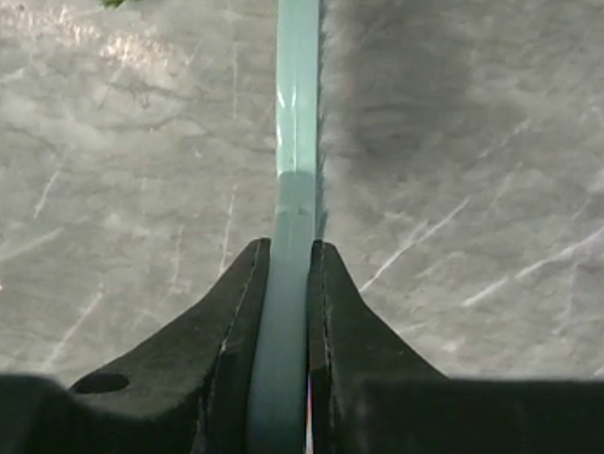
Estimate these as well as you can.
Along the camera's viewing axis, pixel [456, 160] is 0.31m out.
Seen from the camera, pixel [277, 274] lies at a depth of 0.12m.
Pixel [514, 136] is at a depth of 0.30m.
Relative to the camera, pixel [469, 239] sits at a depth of 0.32m.
